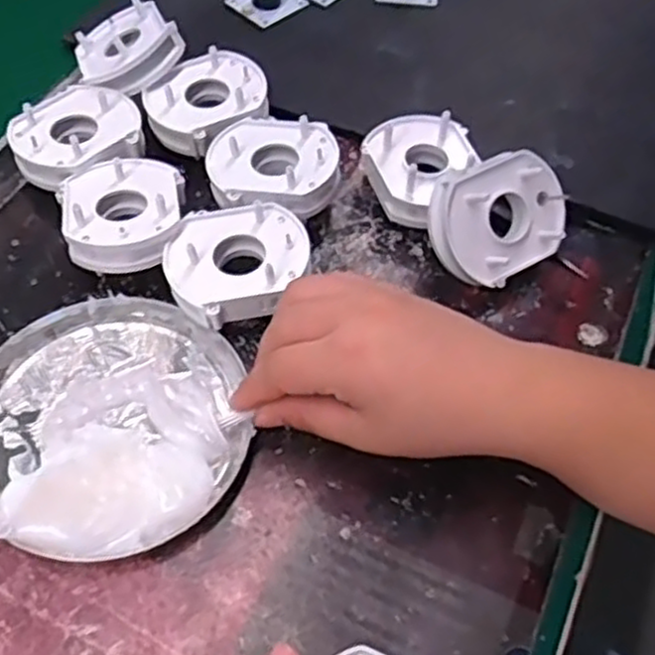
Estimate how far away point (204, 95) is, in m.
0.434
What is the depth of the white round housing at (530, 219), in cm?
39.2
